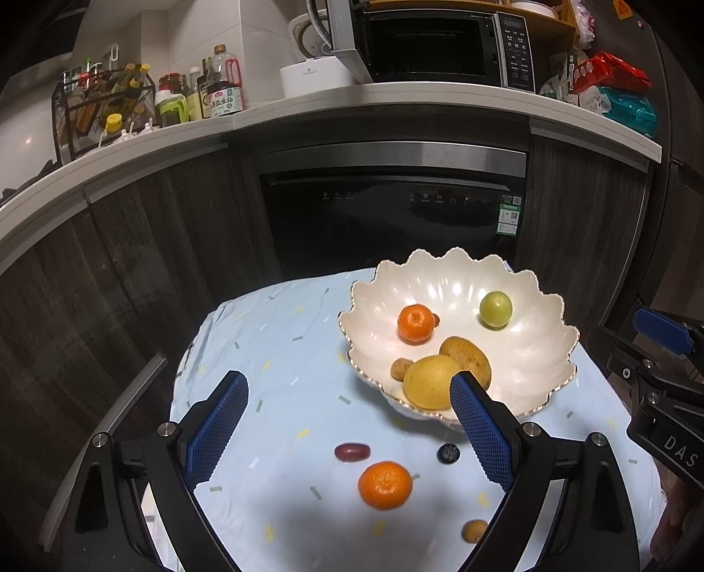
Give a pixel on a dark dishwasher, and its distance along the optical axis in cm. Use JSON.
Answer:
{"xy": [396, 220], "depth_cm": 54.8}

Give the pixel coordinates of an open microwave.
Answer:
[431, 44]

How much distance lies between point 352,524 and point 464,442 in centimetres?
13.4

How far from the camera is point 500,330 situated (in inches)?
12.88

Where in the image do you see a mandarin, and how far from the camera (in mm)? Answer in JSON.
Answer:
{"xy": [415, 324], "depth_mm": 317}

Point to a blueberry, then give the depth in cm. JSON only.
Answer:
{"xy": [448, 453], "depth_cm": 21.0}

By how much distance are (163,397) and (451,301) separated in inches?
22.72

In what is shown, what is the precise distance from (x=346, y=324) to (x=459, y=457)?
18.5 cm

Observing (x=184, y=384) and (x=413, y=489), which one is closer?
(x=413, y=489)

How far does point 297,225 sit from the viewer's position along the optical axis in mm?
637

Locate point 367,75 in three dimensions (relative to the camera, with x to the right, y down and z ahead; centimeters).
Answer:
(4.0, -47.5, 42.5)

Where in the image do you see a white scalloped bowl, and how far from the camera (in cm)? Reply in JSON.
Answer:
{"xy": [541, 352], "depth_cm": 26.5}

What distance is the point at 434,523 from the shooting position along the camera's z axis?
16.3 centimetres

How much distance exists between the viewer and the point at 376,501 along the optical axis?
0.171m

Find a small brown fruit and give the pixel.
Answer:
(474, 530)

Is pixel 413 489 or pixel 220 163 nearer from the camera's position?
pixel 413 489

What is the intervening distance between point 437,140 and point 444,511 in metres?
0.545

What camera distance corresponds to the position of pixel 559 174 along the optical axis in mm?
356

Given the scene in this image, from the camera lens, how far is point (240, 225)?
0.619 m

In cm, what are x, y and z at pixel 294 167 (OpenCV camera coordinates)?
(-12.1, -29.3, 54.4)

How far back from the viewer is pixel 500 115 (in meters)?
0.342

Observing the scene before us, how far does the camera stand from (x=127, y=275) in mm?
350

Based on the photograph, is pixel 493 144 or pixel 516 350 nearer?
pixel 516 350
